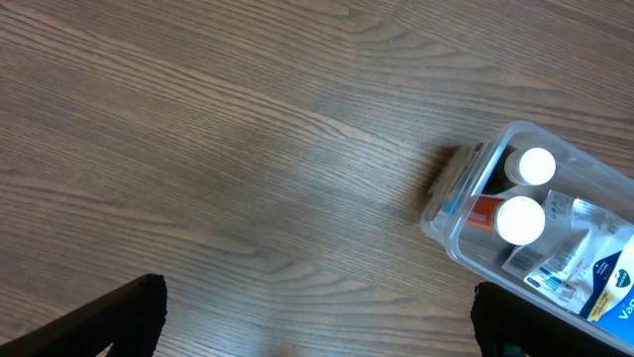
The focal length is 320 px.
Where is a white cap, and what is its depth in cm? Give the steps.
Position in the image: (520, 217)
Endpoints: (494, 220), (544, 220)
Size in pixels = 544 - 494 = 50 px
Real size ≈ 3.4 cm
Distance from the camera = focal length × real size / size in pixels = 320 × 3.4 / 50 = 21.8 cm
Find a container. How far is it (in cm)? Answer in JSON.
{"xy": [474, 248], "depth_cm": 36.7}
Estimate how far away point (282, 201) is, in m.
0.35
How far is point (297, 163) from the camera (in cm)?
35.3
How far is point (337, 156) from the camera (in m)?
0.35
